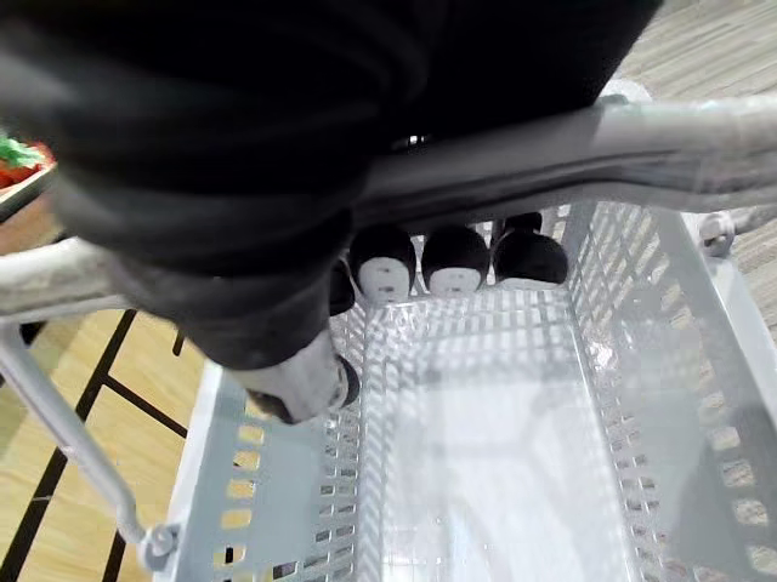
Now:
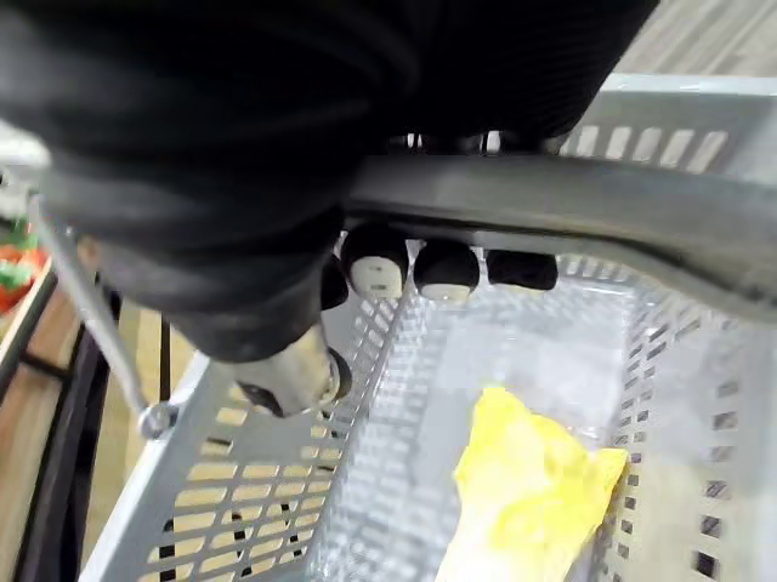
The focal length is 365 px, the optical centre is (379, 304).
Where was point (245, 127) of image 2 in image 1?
on the gripper
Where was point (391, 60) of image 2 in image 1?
on the gripper
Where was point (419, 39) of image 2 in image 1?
on the gripper
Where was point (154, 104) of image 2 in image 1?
on the gripper
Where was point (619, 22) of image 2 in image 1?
on the gripper
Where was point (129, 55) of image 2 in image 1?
on the gripper
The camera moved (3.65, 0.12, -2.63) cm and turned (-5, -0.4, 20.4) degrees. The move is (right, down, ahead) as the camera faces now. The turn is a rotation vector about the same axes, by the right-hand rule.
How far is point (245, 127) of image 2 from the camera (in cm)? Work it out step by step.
In image 1: it moves with the camera, so can't triangulate
Estimated depth ≈ 4.5 cm
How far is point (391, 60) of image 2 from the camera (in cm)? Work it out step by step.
In image 1: it moves with the camera, so can't triangulate
Estimated depth ≈ 5.0 cm
